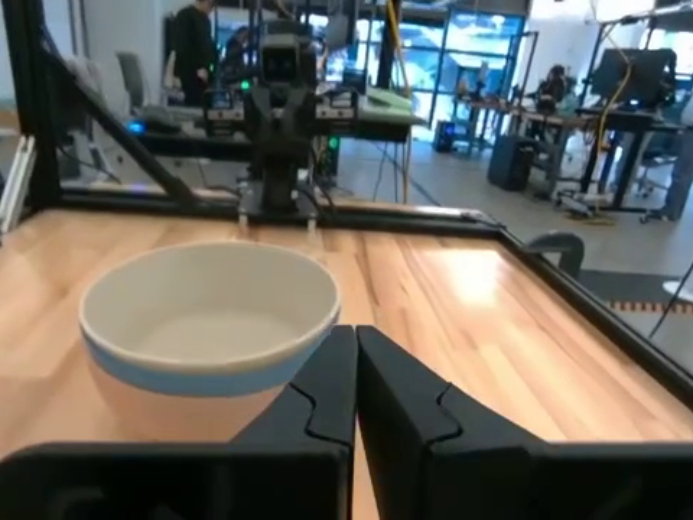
Is the separation between the salmon-orange bowl at column 208, row 318 and the tool tip below 0.2 meters? (Y/N) N
